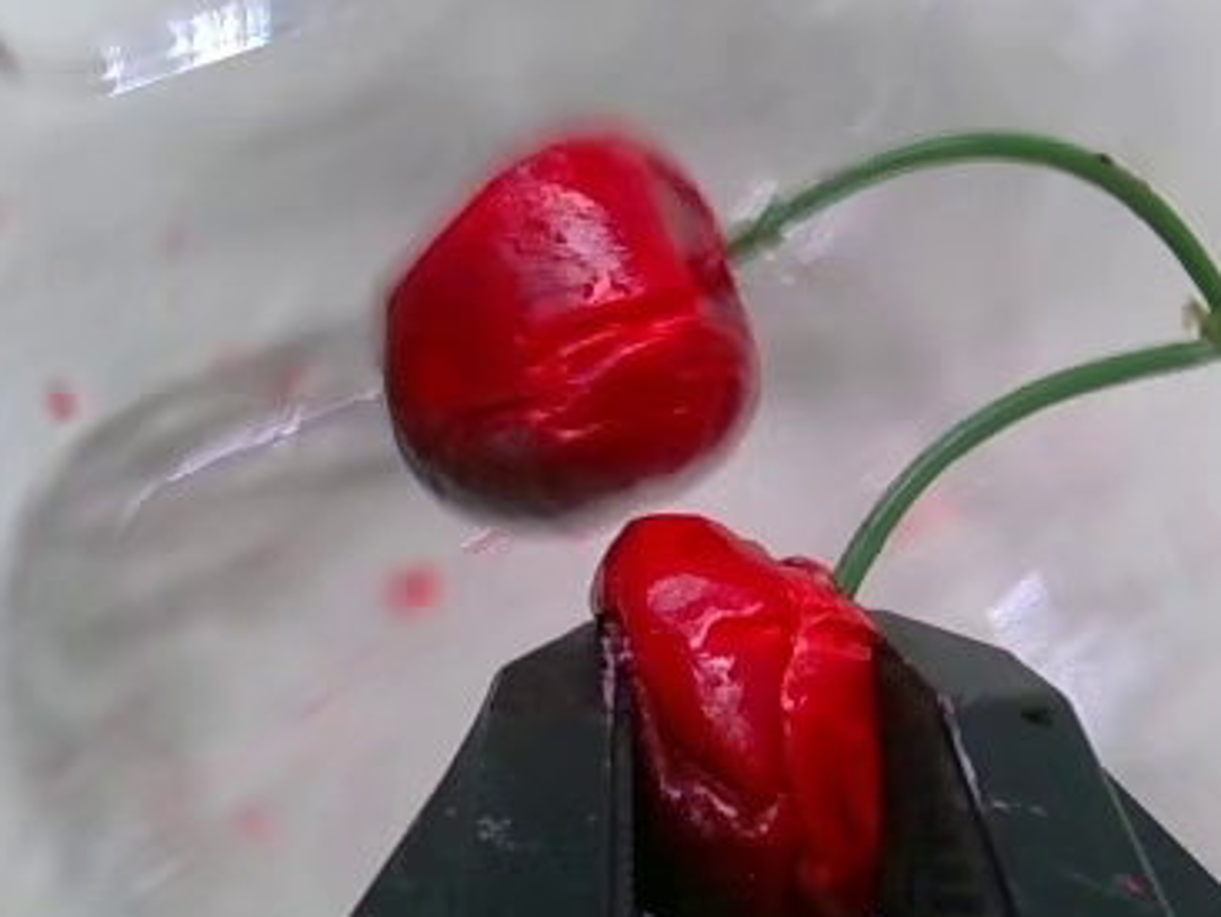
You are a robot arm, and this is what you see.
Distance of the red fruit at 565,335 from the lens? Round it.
0.10 metres
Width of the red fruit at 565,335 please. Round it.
0.03 metres
